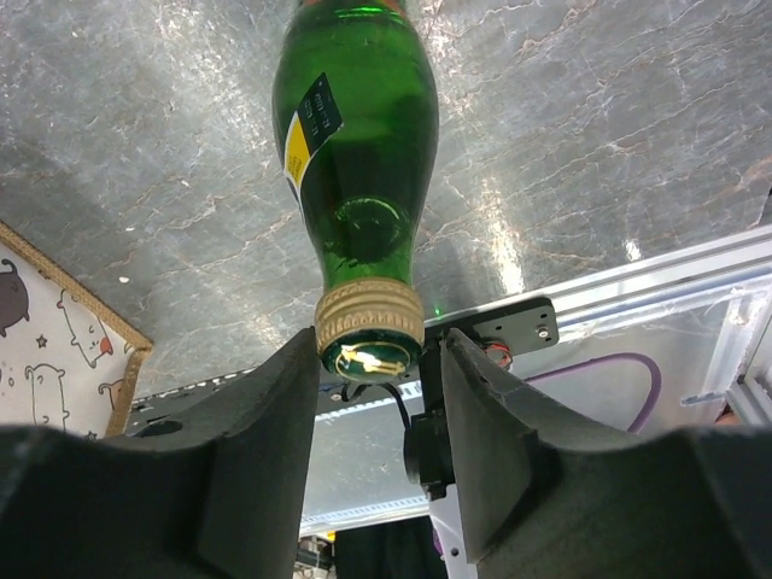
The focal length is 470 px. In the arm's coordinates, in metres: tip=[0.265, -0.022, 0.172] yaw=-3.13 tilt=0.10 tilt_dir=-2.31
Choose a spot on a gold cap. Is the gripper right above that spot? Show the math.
Gold cap: at (368, 302)
Where the gripper would land: (361, 105)
Error right in the picture ≈ -0.004 m
Error up in the picture ≈ 0.037 m (measured in the arm's xy plane; from this camera angle, the point appears below the landing spot)
Picture right, in the arm's axes = (cos(yaw), sin(yaw)) = (cos(-3.13), sin(-3.13)) = (-1.000, -0.012)
Picture up, in the arm's axes = (-sin(yaw), cos(yaw)) = (0.012, -1.000)
Move = error right × picture right + error up × picture up = -0.004 × (-1.000, -0.012) + 0.037 × (0.012, -1.000) = (0.004, -0.037) m
Goal = tip + move = (0.265, -0.022) + (0.004, -0.037) = (0.269, -0.059) m
Length of the move = √(0.004² + (-0.037)²) = 0.037 m
Lined up (within 0.02 m)? 0.037 ≥ 0.02, so no
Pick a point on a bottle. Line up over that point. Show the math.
Bottle: at (355, 91)
Where the gripper would land: (361, 105)
Error right in the picture ≈ -0.004 m
Error up in the picture ≈ 0.053 m
Picture right, in the arm's axes = (cos(yaw), sin(yaw)) = (cos(-3.13), sin(-3.13)) = (-1.000, -0.012)
Picture up, in the arm's axes = (-sin(yaw), cos(yaw)) = (0.012, -1.000)
Move = error right × picture right + error up × picture up = -0.004 × (-1.000, -0.012) + 0.053 × (0.012, -1.000) = (0.005, -0.053) m
Goal = tip + move = (0.265, -0.022) + (0.005, -0.053) = (0.270, -0.075) m
Length of the move = √(0.005² + (-0.053)²) = 0.053 m
Lined up already (within 0.02 m)? 0.053 ≥ 0.02, so no
